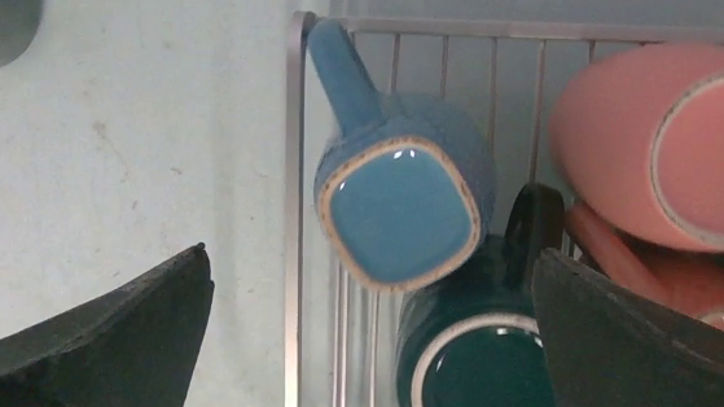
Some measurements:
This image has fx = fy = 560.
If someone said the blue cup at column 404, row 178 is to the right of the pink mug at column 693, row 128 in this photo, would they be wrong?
yes
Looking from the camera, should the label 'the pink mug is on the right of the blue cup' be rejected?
no
